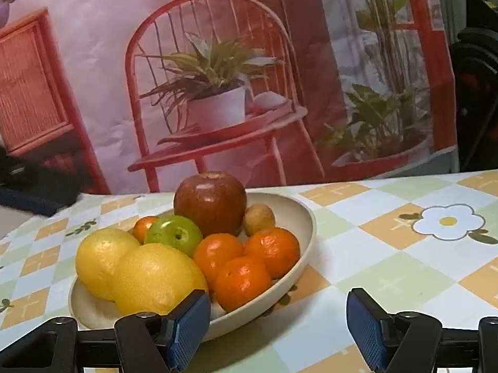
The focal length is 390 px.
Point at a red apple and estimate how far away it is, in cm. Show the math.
Location: (213, 197)
Edges: (173, 204), (246, 204)
Size in the image = 246 - 173 = 73 px
Actual size ~ 5.9 cm
Distance from the camera = focal length * actual size / size in the image = 390 * 5.9 / 73 = 31.5 cm
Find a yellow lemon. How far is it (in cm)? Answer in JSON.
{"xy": [104, 247], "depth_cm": 26.1}
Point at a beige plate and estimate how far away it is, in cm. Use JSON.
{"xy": [93, 312], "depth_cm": 25.6}
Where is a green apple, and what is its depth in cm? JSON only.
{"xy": [173, 230], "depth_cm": 27.1}
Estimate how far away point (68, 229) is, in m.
0.477
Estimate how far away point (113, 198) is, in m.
0.556
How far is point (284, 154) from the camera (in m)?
0.982
